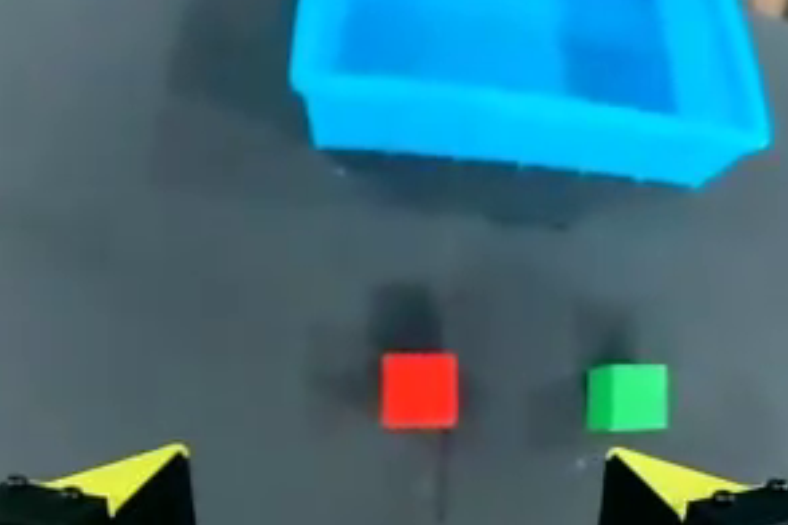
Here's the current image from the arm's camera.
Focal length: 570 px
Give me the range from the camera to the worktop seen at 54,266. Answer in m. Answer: 0.258 m
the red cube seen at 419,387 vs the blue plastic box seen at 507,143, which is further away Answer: the blue plastic box
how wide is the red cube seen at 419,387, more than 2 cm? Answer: yes
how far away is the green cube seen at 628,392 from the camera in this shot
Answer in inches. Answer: 9.3 in
